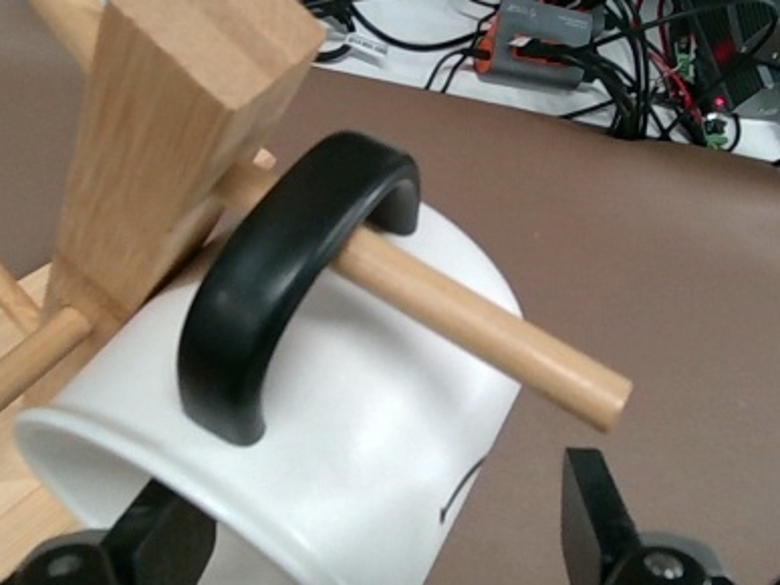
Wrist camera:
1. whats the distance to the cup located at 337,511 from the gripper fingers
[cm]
2.8 centimeters
